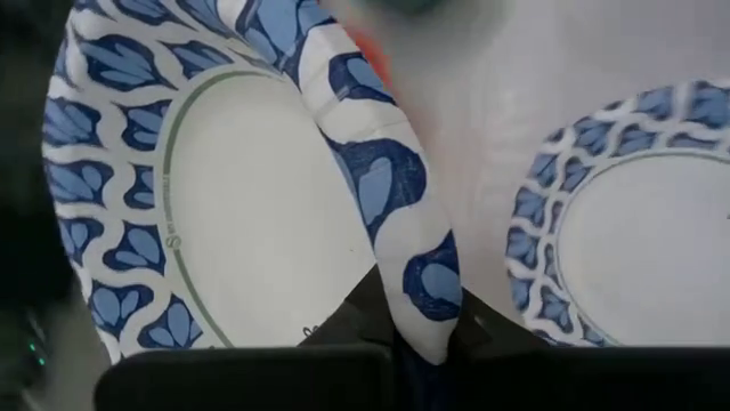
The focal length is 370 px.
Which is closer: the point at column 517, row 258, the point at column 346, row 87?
the point at column 346, row 87

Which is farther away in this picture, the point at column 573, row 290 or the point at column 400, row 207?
the point at column 573, row 290

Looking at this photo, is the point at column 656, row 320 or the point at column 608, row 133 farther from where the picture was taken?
the point at column 608, row 133

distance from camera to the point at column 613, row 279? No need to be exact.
approximately 9 in

